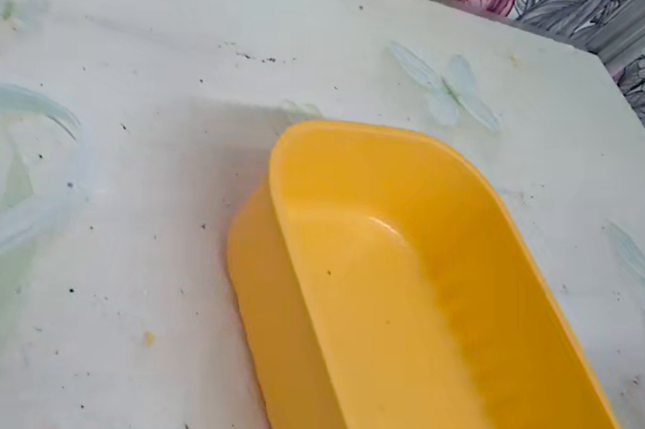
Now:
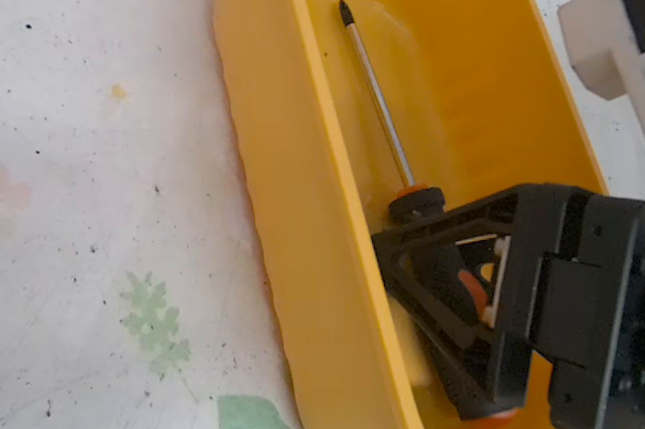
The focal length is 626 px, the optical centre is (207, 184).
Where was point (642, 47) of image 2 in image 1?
moved
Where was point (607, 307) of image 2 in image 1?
moved
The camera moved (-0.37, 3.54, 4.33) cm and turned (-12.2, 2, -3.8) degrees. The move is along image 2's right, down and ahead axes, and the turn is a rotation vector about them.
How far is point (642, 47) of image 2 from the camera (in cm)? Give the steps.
Same point in image 1: it moved, so can't triangulate
Estimated depth ≈ 21.3 cm
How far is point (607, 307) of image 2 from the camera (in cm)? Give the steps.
Same point in image 1: it moved, so can't triangulate
Estimated depth ≈ 18.7 cm
